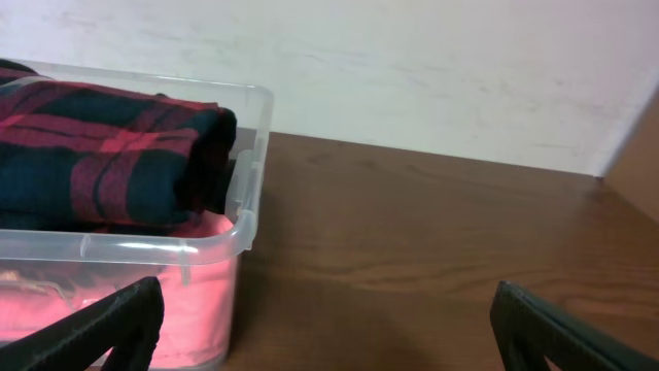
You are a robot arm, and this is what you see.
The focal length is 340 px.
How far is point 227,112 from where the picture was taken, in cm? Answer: 25.3 cm
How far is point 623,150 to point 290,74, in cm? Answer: 62.2 cm
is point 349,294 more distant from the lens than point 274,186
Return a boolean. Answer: False
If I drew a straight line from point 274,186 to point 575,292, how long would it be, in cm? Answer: 37.3 cm
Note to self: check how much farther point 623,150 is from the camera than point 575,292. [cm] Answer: 25.3 cm
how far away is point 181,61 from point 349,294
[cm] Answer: 46.9 cm
